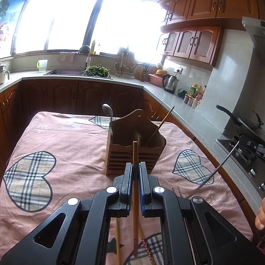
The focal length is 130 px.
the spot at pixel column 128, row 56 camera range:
57.5in
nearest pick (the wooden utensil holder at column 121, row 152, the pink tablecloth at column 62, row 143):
the wooden utensil holder
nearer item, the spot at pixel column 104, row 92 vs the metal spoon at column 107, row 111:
the metal spoon at column 107, row 111
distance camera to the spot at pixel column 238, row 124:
21.7in
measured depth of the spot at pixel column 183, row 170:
17.2in
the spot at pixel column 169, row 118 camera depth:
36.0in
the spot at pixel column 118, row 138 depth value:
13.3in
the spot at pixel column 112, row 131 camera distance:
11.7in
